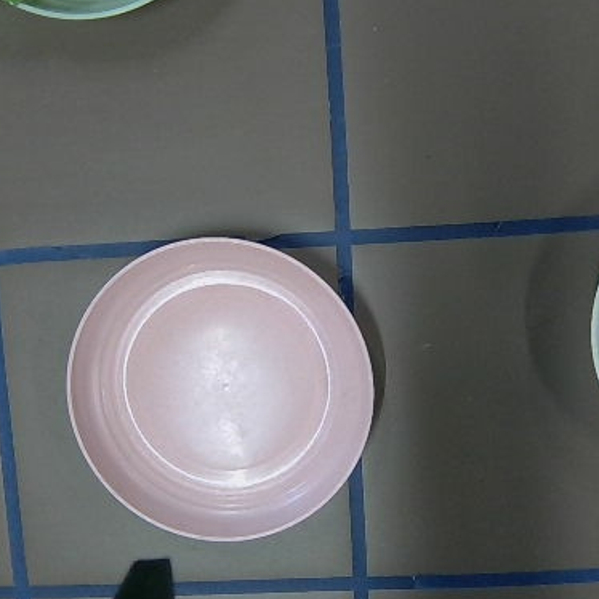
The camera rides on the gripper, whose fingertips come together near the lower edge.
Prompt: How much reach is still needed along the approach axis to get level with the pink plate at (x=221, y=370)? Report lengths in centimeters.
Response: Approx. 34.4 centimetres.

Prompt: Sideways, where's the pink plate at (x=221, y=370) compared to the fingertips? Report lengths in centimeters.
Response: I'd say 9.4 centimetres left.

